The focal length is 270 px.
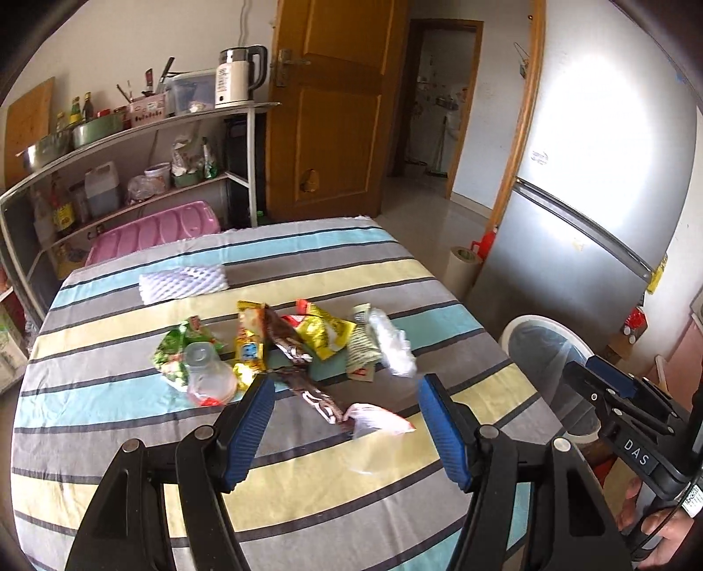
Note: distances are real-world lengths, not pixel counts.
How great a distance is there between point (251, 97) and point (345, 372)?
3.151 feet

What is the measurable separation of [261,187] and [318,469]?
122.1cm

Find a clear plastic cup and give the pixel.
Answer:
[207,373]

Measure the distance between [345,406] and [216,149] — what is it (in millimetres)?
1347

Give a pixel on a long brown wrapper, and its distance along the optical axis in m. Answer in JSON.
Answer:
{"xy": [303, 377], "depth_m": 0.199}

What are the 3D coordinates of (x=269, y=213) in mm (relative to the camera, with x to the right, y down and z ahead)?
(-371, -441, 1177)

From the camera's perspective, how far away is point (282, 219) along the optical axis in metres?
1.243

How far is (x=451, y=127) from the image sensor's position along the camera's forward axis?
2.888 meters

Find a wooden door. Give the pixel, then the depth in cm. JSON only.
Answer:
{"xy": [324, 110], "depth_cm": 100.6}

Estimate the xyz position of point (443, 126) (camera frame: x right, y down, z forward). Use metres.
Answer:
(1.295, -2.473, 2.931)

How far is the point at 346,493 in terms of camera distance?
0.153 metres

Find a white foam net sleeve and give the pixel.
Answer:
[182,283]

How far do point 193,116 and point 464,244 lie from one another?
1.665m

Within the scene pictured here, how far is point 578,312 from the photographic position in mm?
542

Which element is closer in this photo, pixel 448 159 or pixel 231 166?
pixel 231 166

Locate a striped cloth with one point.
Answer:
(88,446)

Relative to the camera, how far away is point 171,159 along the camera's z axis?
91.1 centimetres

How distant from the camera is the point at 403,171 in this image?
2792 mm

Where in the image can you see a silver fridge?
[593,184]

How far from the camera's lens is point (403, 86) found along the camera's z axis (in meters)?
2.057

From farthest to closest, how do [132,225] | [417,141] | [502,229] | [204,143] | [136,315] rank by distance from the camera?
[417,141]
[204,143]
[132,225]
[502,229]
[136,315]

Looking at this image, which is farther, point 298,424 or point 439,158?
point 439,158

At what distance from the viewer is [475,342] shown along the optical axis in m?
0.273
